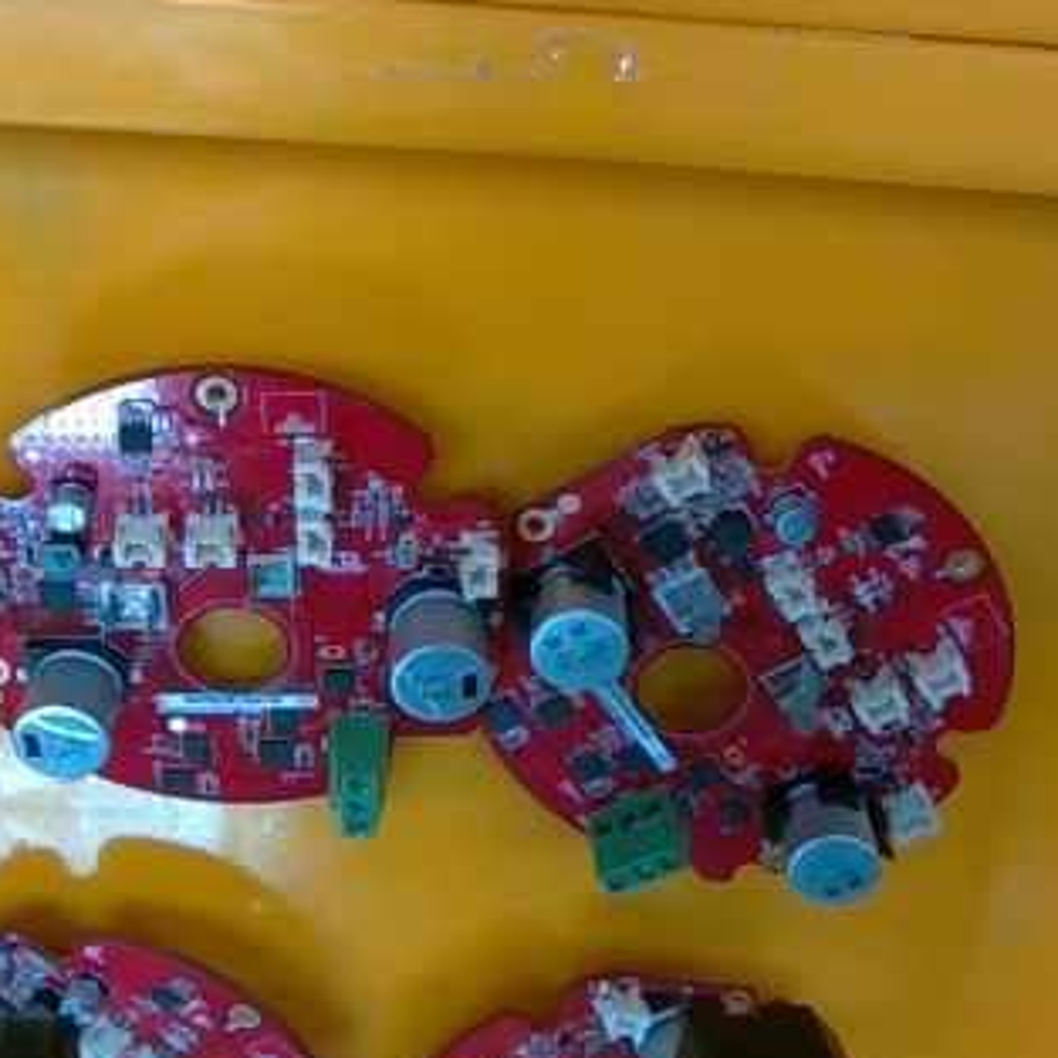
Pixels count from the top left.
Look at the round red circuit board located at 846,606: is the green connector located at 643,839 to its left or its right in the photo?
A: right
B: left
B
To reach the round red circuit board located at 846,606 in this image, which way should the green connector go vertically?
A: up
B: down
A
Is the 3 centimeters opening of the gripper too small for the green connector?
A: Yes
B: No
B
